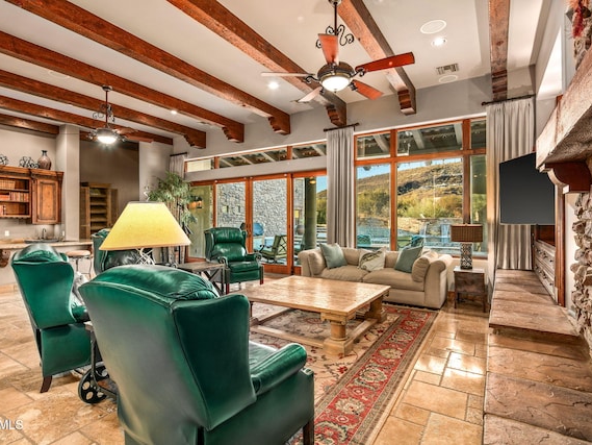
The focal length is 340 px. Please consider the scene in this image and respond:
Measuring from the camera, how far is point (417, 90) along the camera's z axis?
18.2 feet

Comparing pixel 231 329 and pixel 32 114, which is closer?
pixel 231 329

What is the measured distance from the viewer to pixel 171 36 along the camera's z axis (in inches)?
151

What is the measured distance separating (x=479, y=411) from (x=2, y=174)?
26.5ft

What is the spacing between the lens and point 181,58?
439 cm

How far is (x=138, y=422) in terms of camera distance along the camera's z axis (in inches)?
53.4

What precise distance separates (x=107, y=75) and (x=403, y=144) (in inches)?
182

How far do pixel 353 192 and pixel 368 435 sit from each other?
4512 millimetres

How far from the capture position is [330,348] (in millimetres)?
3011

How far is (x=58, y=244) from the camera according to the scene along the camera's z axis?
5694 millimetres

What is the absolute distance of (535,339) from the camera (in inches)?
82.5

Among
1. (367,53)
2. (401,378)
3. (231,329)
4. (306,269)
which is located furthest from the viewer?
(306,269)

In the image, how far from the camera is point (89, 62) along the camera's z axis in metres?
4.40

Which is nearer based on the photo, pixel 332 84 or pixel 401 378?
pixel 401 378

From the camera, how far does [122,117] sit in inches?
245

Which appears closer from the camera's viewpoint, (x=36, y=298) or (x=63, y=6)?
(x=36, y=298)

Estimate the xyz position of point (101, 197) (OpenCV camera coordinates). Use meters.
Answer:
(-4.90, -0.63, 8.44)

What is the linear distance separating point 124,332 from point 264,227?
6.38 meters

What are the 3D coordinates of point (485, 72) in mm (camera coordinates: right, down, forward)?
(2637, -2094, 4929)

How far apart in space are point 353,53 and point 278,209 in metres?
3.63

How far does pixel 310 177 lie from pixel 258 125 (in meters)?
1.64

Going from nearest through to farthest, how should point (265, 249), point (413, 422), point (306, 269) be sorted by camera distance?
point (413, 422) → point (306, 269) → point (265, 249)

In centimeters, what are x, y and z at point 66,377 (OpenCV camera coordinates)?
(-176, 119, 255)
